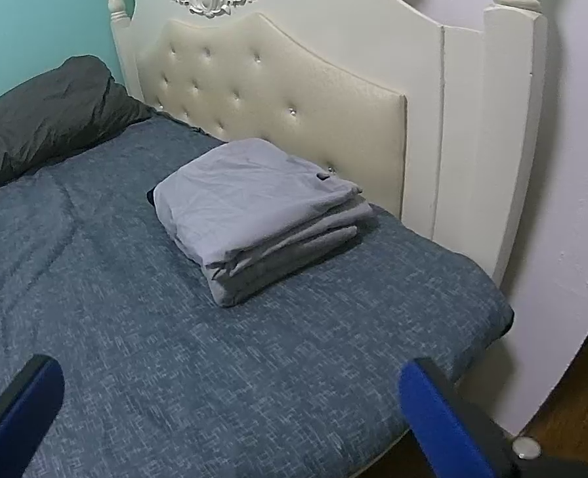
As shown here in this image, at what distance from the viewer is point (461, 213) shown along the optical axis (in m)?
0.58

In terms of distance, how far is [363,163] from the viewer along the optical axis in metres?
0.69

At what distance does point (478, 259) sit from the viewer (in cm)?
58.0

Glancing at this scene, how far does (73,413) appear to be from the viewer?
438 millimetres

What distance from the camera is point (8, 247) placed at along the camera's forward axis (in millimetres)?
765

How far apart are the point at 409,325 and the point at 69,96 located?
113.5 centimetres

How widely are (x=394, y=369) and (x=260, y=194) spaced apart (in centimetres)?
31.7

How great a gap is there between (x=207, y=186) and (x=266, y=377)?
1.149ft

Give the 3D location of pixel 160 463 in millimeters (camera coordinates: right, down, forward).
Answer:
(-140, 251, 383)

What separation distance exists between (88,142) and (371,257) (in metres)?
0.97

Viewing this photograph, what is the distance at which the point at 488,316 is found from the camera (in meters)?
0.50

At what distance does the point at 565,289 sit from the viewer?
20.55 inches

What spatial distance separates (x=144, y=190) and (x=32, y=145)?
0.47 metres

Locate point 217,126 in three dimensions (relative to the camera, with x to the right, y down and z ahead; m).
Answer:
(-0.193, -0.293, 1.013)

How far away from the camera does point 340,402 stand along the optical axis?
1.433 ft

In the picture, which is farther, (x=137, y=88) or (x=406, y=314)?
(x=137, y=88)

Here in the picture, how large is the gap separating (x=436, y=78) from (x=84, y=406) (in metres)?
0.65

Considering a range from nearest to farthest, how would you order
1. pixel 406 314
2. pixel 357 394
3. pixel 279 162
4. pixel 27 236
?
pixel 357 394 → pixel 406 314 → pixel 279 162 → pixel 27 236

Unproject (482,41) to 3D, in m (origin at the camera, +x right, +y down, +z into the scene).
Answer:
(0.243, -0.241, 0.423)

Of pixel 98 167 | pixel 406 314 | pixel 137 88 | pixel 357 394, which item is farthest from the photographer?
pixel 137 88

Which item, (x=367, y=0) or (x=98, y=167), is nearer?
(x=367, y=0)

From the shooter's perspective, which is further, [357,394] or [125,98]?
[125,98]

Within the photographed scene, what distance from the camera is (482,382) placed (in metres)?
0.75
